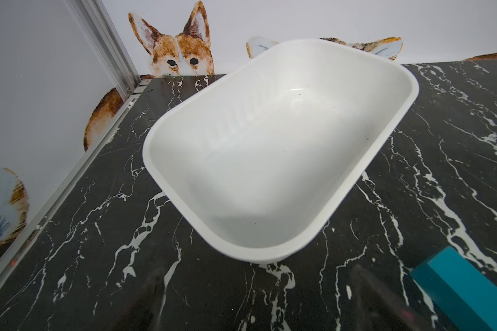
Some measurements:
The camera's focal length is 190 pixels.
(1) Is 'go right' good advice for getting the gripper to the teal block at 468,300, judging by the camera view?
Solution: Yes.
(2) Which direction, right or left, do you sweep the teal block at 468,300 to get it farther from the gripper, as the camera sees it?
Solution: Right.
